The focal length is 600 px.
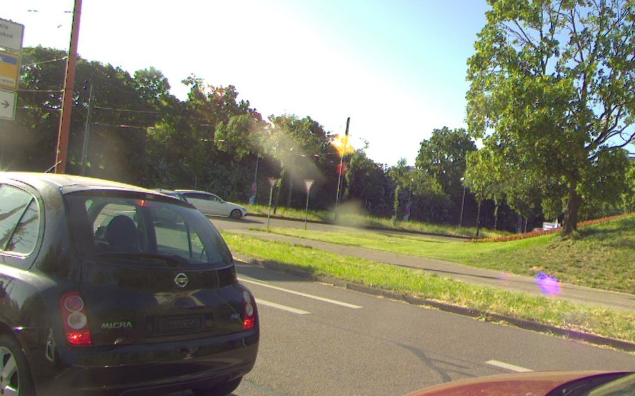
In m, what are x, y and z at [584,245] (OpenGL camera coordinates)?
(9.93, -1.70, -21.08)

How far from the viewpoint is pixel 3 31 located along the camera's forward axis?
75.0ft

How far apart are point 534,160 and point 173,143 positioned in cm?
6174

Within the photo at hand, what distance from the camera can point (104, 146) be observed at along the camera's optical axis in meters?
69.6

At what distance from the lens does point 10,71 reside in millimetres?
23061

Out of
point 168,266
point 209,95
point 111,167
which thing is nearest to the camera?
point 168,266

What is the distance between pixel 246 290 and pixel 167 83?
77858 mm

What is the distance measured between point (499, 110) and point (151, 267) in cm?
1846

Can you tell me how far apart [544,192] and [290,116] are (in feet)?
66.3

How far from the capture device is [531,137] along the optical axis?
21921 mm

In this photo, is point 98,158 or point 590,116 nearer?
point 590,116

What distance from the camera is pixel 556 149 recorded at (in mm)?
20809

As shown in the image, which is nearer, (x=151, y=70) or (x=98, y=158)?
(x=98, y=158)

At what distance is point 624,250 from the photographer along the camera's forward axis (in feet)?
63.1

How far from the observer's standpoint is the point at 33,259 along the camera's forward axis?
4500 mm

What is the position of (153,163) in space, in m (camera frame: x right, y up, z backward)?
(-18.73, 3.82, -75.04)

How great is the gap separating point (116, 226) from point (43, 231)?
49cm

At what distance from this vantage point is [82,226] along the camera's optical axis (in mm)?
3992

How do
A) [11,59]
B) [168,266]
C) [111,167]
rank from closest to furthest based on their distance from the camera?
[168,266]
[11,59]
[111,167]

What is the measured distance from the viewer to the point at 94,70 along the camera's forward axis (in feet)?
232

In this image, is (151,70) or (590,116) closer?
(590,116)

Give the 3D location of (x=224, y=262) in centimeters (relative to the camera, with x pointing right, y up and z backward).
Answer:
(-66, -45, -453)

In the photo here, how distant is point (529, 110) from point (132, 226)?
1652 cm
